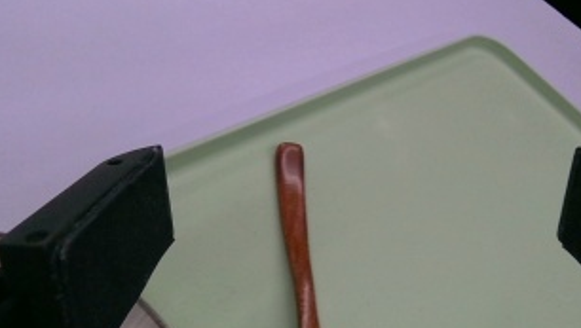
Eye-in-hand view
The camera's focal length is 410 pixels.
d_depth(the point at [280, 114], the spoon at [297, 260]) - 4.5cm
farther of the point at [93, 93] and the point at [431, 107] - the point at [431, 107]
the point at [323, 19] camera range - 32.8cm
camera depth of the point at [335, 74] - 29.4cm
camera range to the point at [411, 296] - 20.9cm
